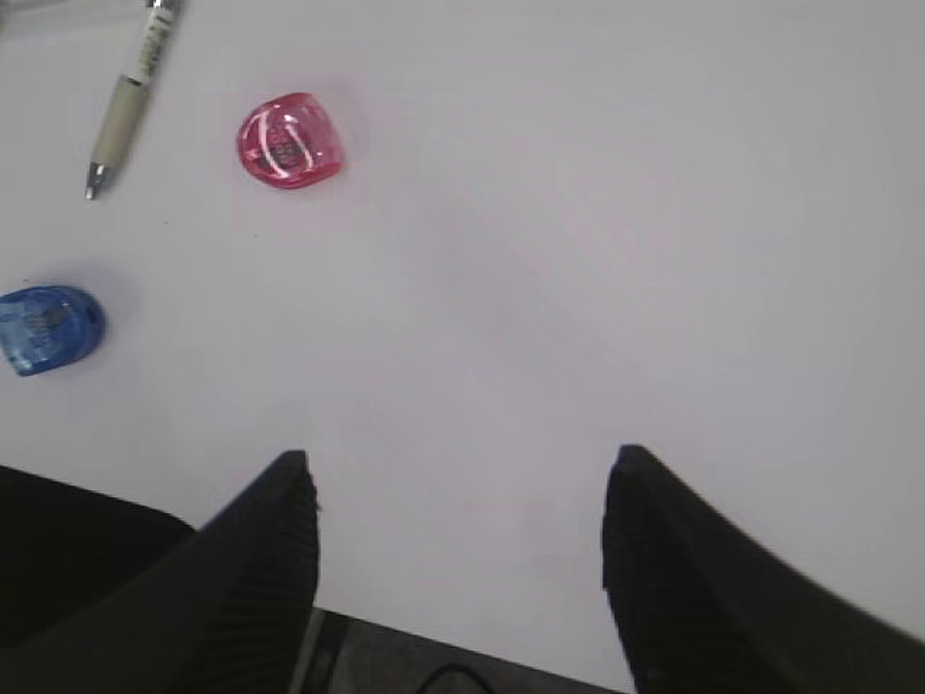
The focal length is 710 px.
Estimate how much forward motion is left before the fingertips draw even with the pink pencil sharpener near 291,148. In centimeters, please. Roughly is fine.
21 cm.
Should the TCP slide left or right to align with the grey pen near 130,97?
Left.
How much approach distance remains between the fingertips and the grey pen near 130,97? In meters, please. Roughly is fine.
0.22 m.
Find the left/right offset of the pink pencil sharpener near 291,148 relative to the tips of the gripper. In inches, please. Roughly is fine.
Left 3 in.
